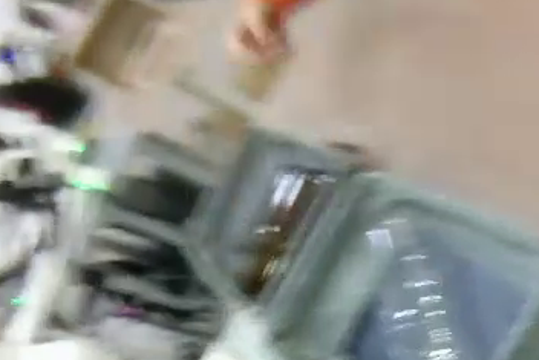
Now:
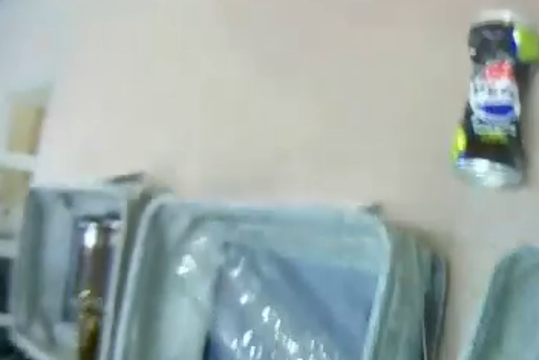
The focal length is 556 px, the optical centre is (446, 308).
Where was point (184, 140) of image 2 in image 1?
[401, 131]
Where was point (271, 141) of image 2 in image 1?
[477, 156]
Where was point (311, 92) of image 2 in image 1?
[524, 124]
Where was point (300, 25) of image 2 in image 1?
[530, 62]
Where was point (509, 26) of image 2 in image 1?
out of view
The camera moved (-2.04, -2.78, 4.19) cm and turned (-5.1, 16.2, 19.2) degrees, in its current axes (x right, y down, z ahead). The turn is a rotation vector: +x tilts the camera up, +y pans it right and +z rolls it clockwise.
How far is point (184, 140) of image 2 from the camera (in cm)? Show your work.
Match in image 1: (401, 131)
Lens distortion: too large to triangulate
Depth ≈ 57.2 cm
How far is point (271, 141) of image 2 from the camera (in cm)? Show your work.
Match in image 1: (477, 156)
Lens distortion: too large to triangulate
Depth ≈ 52.1 cm
